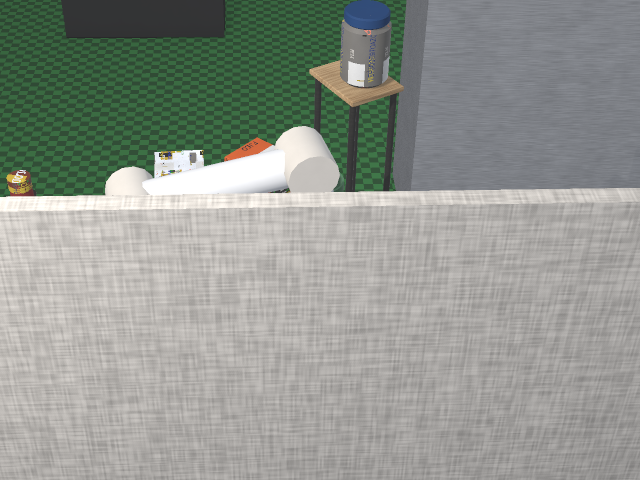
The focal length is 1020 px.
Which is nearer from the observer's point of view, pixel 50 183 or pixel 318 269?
pixel 318 269

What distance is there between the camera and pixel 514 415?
998 mm

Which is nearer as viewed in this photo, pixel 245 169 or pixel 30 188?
pixel 245 169

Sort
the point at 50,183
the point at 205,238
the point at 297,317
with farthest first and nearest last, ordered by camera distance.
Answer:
1. the point at 50,183
2. the point at 297,317
3. the point at 205,238

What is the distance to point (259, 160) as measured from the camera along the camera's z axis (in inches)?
48.03

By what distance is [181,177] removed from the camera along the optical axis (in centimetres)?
123.7

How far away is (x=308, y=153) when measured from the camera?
1.192 metres

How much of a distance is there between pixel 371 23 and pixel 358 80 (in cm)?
8.2

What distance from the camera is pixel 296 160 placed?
46.91 inches

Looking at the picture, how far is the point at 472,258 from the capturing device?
87.1 cm

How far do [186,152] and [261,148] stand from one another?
109 millimetres

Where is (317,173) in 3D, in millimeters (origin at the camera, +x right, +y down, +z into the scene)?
(-3, -78, 1202)

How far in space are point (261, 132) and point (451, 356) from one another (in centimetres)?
226.3

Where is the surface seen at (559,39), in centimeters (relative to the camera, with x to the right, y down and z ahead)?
(55.6, -46.6, 237.8)

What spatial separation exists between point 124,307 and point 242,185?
36.9 centimetres

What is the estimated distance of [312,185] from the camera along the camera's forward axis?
1211 mm

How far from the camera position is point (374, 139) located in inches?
123.06

